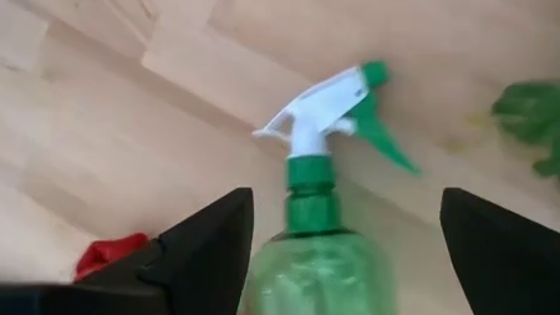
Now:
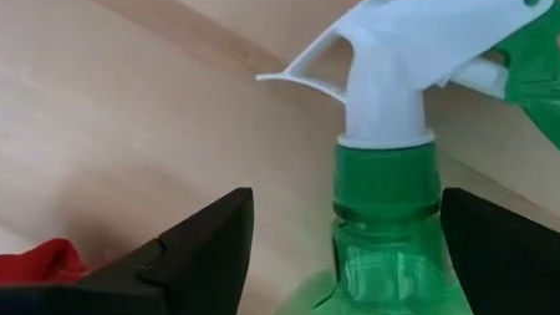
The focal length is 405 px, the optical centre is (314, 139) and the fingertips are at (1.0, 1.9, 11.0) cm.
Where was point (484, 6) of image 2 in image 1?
[345, 98]
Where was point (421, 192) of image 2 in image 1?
[322, 174]
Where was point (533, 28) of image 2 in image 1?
[361, 105]
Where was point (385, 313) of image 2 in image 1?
[312, 237]
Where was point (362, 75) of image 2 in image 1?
[298, 126]
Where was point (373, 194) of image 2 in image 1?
[304, 176]
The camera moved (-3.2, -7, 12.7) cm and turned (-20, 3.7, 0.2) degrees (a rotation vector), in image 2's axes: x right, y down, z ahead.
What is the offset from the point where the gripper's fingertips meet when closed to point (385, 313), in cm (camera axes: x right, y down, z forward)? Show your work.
Match in image 1: (312, 237)
Lens distortion: small
With the camera's turn undone = (312, 237) rotated by (20, -3.7, -0.2) degrees = (286, 94)
Parallax in y = 94 - 313 = -219 px
Pixels from centre = 94 - 139 = -45 px
Depth = (focal length × move down - pixels from centre × move ahead) / parallax = (405 × (-7) - (-45) × 12.7) / (-219) = (-2835 - (-571.5)) / (-219) = -2263.5 / (-219) = 10.3 cm
Right of the camera = (x - centre x) × depth / focal length = (385 - 314) × 10.3 / 405 = 1.8 cm
Down from the camera = (y - centre y) × depth / focal length = (313 - 139) × 10.3 / 405 = 4.4 cm
From the fingertips = (right, down, depth) - fingertips = (1.8, 4.4, 10.3) - (1.0, 1.9, 11.0) = (0.8, 2.5, -0.7) cm
Between the fingers? no
